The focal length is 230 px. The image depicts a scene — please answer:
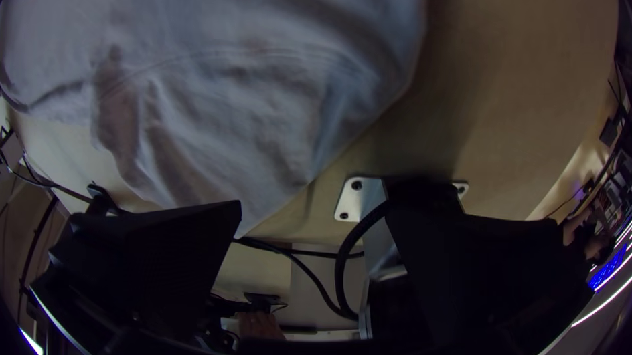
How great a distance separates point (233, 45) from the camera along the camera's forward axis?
0.300 feet

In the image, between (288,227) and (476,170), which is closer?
(476,170)

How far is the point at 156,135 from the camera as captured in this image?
13.0 cm

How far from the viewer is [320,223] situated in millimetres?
206

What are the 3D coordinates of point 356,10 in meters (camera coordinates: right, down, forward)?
(0.018, -0.070, 0.077)

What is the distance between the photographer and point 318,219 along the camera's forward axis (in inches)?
7.94

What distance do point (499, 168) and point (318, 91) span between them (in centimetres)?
17.9

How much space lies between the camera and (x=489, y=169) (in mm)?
162

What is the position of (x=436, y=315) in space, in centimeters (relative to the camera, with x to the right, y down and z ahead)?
(4.5, 5.4, 6.6)

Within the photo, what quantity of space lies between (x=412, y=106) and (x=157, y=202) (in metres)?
0.21

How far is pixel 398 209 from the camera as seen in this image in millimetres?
98

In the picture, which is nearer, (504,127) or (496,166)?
(504,127)

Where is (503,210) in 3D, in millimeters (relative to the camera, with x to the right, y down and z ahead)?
(233, 50, 216)

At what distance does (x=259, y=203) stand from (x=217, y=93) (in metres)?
0.09

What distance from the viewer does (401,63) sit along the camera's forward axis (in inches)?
3.65

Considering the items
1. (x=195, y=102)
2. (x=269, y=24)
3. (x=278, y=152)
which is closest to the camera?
(x=269, y=24)

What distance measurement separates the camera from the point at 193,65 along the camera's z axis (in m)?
0.10

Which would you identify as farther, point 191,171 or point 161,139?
point 191,171

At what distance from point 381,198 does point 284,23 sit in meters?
0.12

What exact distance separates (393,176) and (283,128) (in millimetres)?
87

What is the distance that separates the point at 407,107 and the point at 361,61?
0.147ft

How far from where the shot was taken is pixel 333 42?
89mm

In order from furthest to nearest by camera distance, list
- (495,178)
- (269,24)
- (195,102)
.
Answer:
(495,178) → (195,102) → (269,24)
